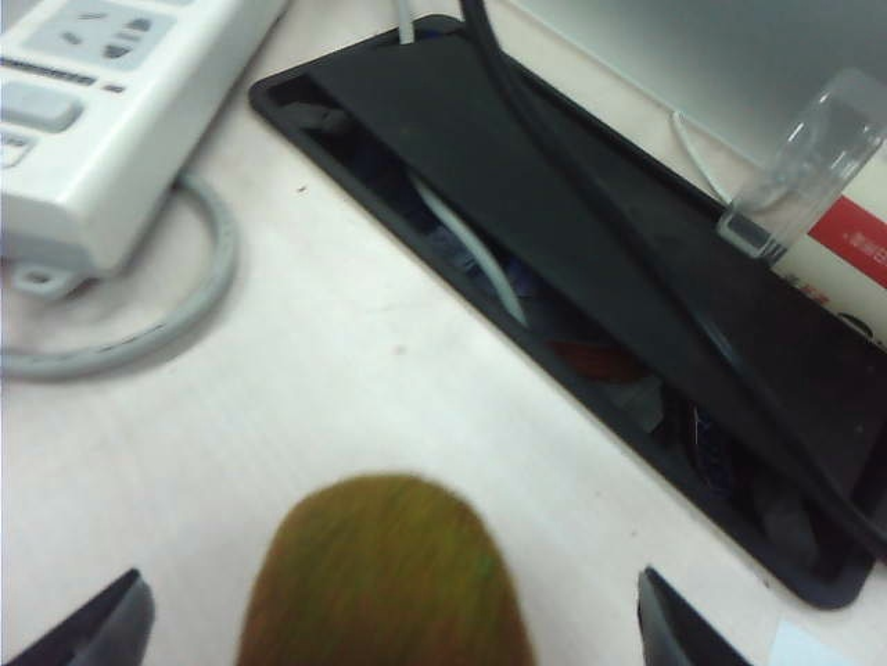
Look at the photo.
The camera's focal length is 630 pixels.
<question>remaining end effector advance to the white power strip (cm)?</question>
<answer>13.2 cm.</answer>
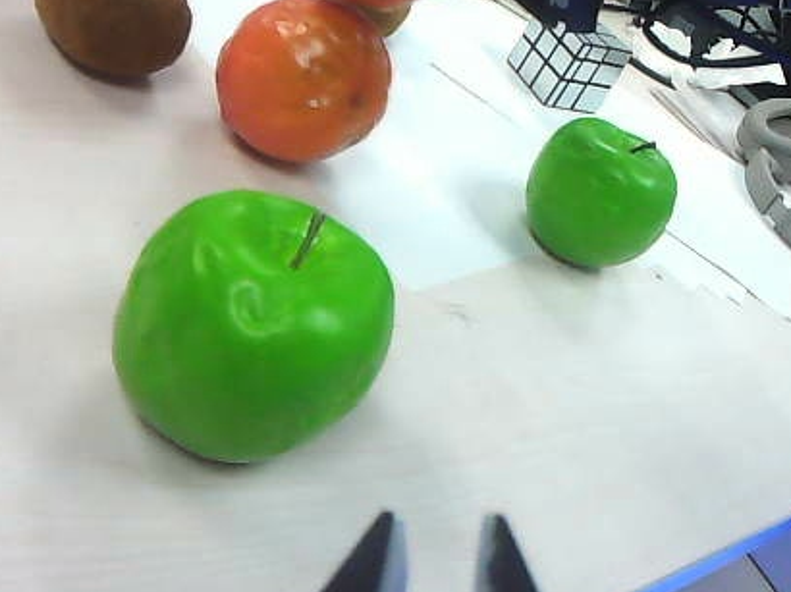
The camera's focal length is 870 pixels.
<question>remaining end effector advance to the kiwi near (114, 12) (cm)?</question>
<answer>29.2 cm.</answer>
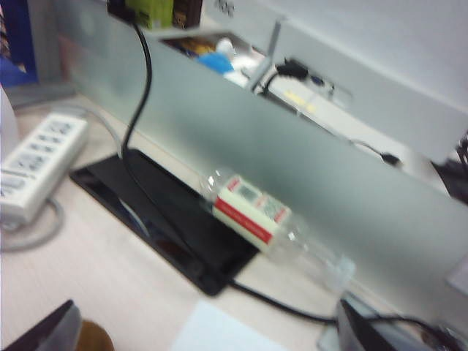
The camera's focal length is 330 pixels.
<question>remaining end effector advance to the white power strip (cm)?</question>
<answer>28.2 cm.</answer>
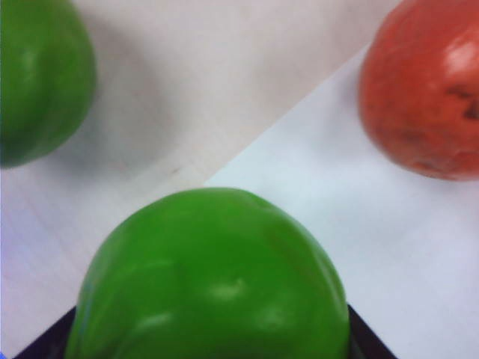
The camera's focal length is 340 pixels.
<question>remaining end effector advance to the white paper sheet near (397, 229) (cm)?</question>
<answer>8.3 cm.</answer>
